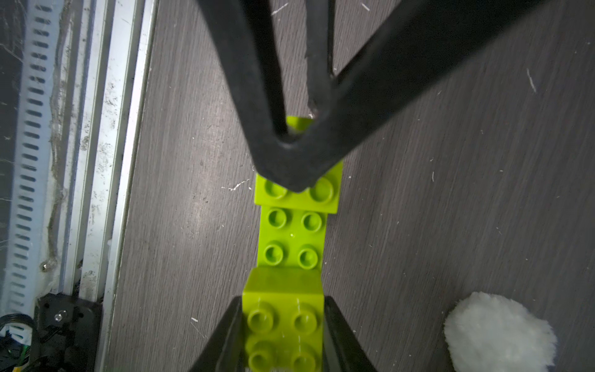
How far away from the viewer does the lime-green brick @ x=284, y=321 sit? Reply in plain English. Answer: The camera is separated from the lime-green brick @ x=284, y=321 by 7.9 cm.
